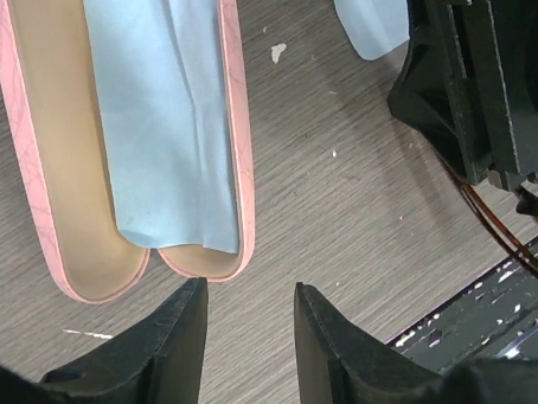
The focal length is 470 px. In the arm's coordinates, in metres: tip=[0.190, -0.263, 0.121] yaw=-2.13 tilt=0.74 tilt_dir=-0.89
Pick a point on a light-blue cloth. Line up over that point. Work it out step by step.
Light-blue cloth: at (151, 8)
Going straight down, the gripper lands at: (202, 240)
Gap right in the picture ≈ -0.021 m
Gap up in the picture ≈ 0.102 m
Picture right, in the arm's axes = (cos(yaw), sin(yaw)) = (cos(-2.13), sin(-2.13)) = (-0.531, -0.848)
Picture up, in the arm's axes = (-sin(yaw), cos(yaw)) = (0.848, -0.531)
Move = gap right * picture right + gap up * picture up = -0.021 * (-0.531, -0.848) + 0.102 * (0.848, -0.531) = (0.098, -0.036) m
Goal = tip + move = (0.190, -0.263) + (0.098, -0.036) = (0.288, -0.299) m
Distance to move = sqrt(0.098^2 + (-0.036)^2) = 0.104 m
Lined up to begin with (within 0.02 m)? 0.104 >= 0.02, so no
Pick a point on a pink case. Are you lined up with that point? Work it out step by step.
Pink case: at (34, 8)
Going straight down, the gripper lands at: (202, 240)
Gap right in the picture ≈ -0.069 m
Gap up in the picture ≈ 0.101 m
Picture right, in the arm's axes = (cos(yaw), sin(yaw)) = (cos(-2.13), sin(-2.13)) = (-0.531, -0.848)
Picture up, in the arm's axes = (-sin(yaw), cos(yaw)) = (0.848, -0.531)
Move = gap right * picture right + gap up * picture up = -0.069 * (-0.531, -0.848) + 0.101 * (0.848, -0.531) = (0.122, 0.005) m
Goal = tip + move = (0.190, -0.263) + (0.122, 0.005) = (0.312, -0.258) m
Distance to move = sqrt(0.122^2 + 0.005^2) = 0.122 m
Lined up (within 0.02 m)? 0.122 >= 0.02, so no
